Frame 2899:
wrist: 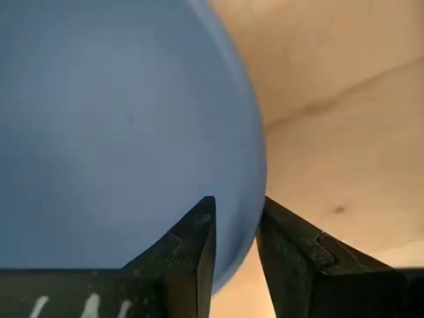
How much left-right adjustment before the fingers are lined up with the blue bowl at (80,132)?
0.087 m left.
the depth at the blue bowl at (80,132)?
Estimated at 0.163 m.
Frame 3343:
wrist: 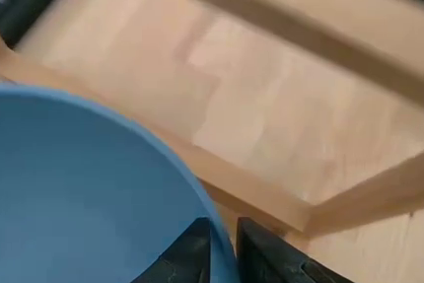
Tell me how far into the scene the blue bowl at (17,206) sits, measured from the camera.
Roughly 0.123 m from the viewpoint.
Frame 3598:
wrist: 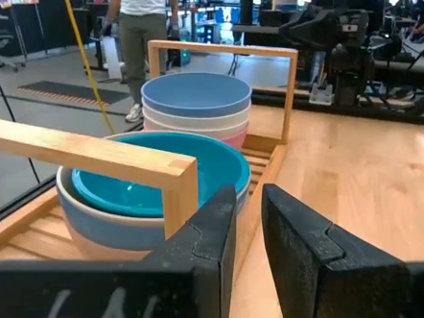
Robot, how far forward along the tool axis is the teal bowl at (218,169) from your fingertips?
The teal bowl at (218,169) is 0.185 m ahead.
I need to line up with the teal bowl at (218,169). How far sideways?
Approximately 0.015 m left.
